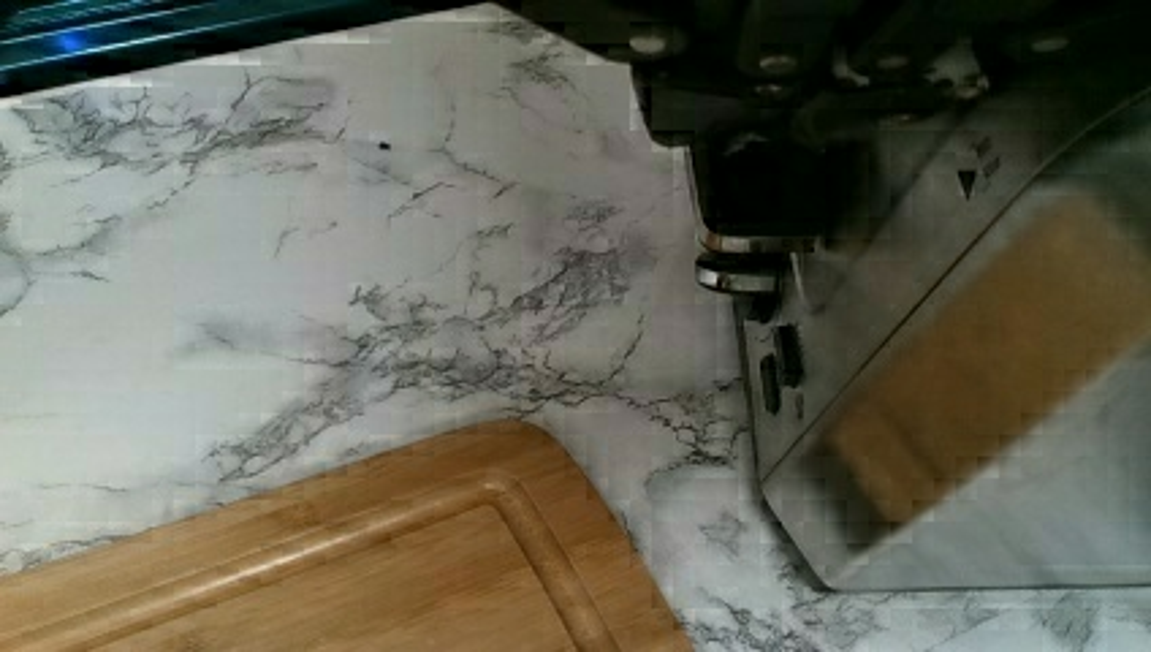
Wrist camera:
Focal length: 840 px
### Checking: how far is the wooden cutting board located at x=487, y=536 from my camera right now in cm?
Roughly 22.0 cm.

